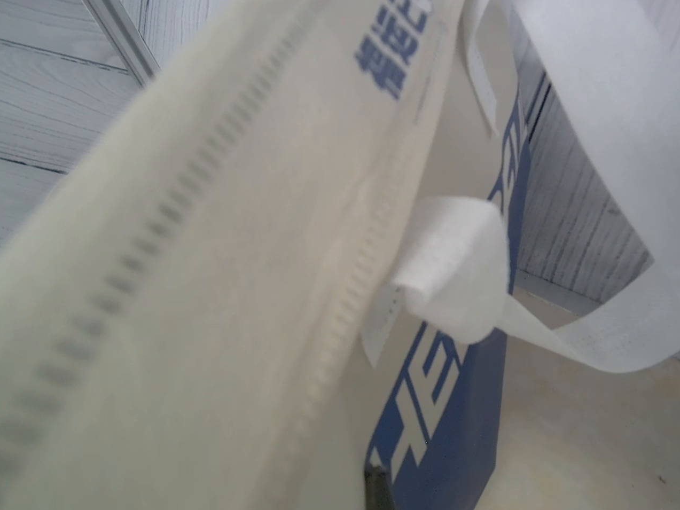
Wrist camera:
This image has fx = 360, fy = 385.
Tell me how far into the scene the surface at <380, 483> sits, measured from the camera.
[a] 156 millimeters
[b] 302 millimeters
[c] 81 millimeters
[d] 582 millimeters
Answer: c
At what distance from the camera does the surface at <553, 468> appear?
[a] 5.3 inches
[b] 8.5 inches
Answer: b
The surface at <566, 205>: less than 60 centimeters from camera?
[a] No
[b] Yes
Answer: b
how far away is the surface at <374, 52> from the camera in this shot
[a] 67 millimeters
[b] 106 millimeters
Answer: a
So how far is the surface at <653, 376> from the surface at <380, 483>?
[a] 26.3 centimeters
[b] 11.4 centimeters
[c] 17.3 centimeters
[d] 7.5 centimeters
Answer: a
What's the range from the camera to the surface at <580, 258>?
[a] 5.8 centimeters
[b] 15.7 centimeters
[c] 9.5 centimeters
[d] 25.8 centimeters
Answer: d
